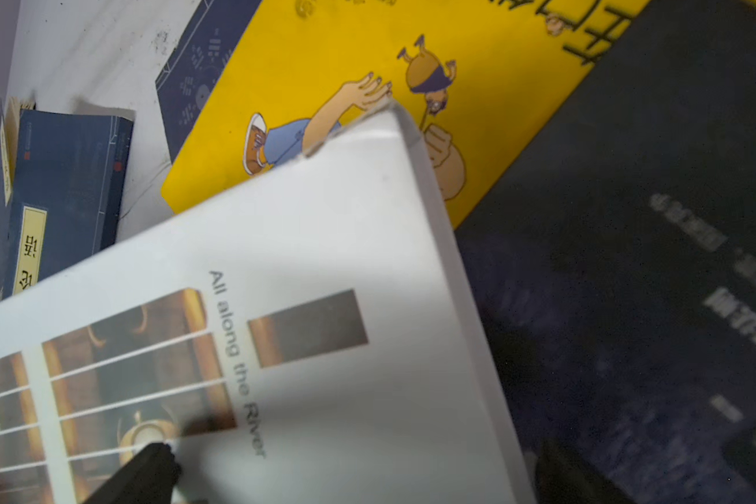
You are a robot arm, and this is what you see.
<question>If the image were flipped vertically, which would be further left, the large white book at <269, 335> or the dark illustrated book at <73, 150>?</question>
<answer>the dark illustrated book</answer>
<question>If this photo were flipped top-to-bottom, would the yellow book at <457, 8> be to the left or right of the large white book at <269, 335>?</question>
<answer>right</answer>
<question>Which side of the frame, right or left, would you cut away to lose the yellow book at <457, 8> while keeping the dark illustrated book at <73, 150>?</question>
<answer>right</answer>
<question>Where would the yellow label at <34, 217> land, top or bottom, once the image is given a quarter-turn counterclockwise?</question>
<answer>bottom</answer>
